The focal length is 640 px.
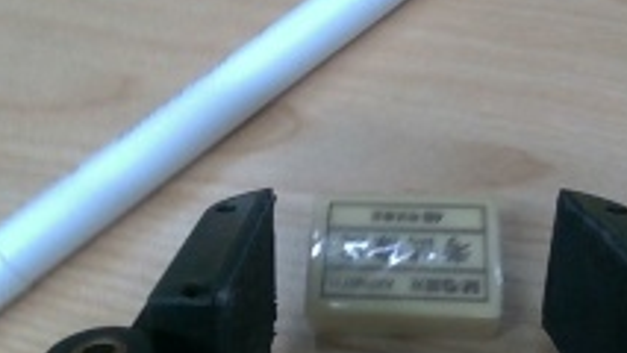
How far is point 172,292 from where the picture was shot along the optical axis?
0.071 meters

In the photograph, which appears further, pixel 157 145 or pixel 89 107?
pixel 89 107

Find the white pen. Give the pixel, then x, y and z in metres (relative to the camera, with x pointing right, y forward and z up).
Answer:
(172,133), at (-0.028, 0.129, 0.008)

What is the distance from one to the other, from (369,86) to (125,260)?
0.063m

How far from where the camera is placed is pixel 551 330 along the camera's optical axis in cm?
10.6

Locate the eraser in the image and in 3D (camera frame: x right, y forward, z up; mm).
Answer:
(404, 263), at (15, 105, -14)

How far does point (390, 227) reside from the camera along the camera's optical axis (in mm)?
108

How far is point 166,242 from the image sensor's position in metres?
0.128

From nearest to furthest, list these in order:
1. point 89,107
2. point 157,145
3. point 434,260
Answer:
1. point 434,260
2. point 157,145
3. point 89,107

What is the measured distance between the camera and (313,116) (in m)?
0.139

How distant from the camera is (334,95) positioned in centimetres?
14.1

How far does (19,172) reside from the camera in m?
0.143

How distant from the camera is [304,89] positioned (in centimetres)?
14.3

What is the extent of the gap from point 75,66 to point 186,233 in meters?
0.057

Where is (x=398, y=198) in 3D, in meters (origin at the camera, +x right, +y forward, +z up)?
(0.015, 0.111, -0.004)

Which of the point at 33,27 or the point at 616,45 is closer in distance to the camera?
the point at 616,45

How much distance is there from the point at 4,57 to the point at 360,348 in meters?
0.114

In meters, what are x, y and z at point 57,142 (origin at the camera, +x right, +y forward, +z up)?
(-0.056, 0.145, 0.007)

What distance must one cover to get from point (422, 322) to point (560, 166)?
46mm
